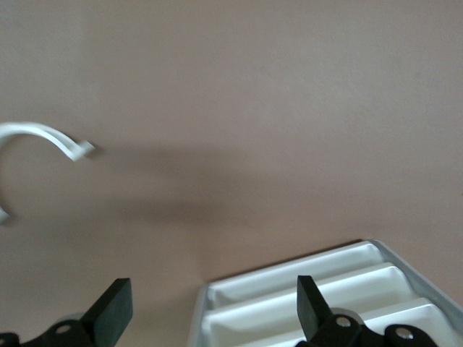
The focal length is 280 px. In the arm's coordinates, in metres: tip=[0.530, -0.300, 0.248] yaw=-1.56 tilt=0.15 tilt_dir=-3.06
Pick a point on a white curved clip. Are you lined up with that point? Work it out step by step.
White curved clip: pixel (74, 151)
Spot straight below the gripper: (224, 178)
Error right in the image ≈ -0.200 m
Error up in the image ≈ 0.048 m
Image right, in the arm's axes = (cos(yaw), sin(yaw)) = (cos(-1.56), sin(-1.56)) = (0.011, -1.000)
Image up, in the arm's axes = (-sin(yaw), cos(yaw)) = (1.000, 0.011)
Move = error right * image right + error up * image up = -0.200 * (0.011, -1.000) + 0.048 * (1.000, 0.011) = (0.046, 0.201) m
Goal = tip + move = (0.530, -0.300) + (0.046, 0.201) = (0.576, -0.099) m
Length of the move = sqrt(0.046^2 + 0.201^2) = 0.206 m
Lined up (within 0.02 m)? 0.206 >= 0.02, so no
